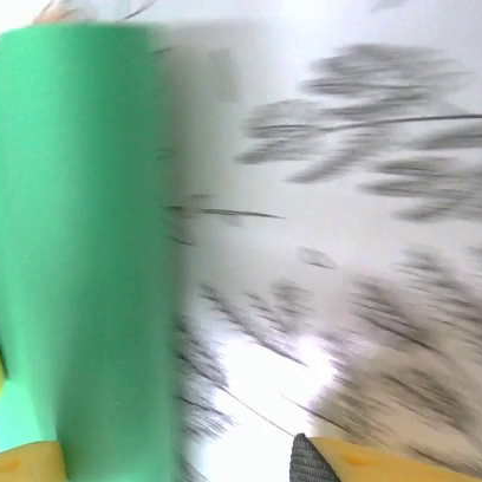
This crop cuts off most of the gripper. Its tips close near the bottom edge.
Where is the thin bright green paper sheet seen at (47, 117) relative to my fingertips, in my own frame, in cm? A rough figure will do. Left 2 cm, up 6 cm and forward 1 cm
